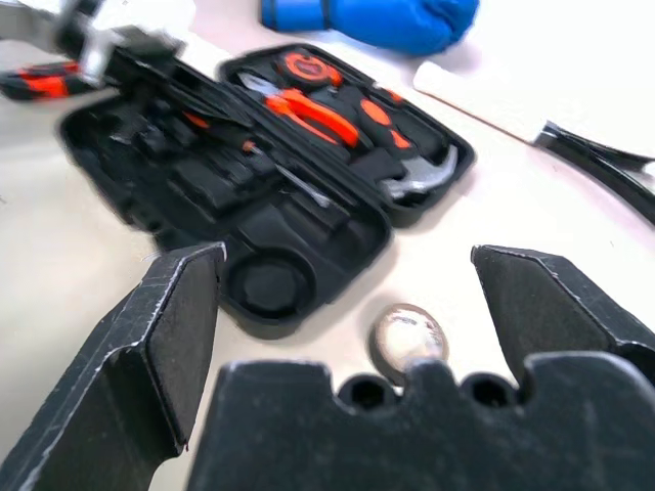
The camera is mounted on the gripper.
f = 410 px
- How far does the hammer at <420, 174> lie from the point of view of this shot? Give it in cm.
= 35.1
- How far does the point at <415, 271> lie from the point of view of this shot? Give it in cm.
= 29.6
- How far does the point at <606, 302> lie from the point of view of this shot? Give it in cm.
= 6.4
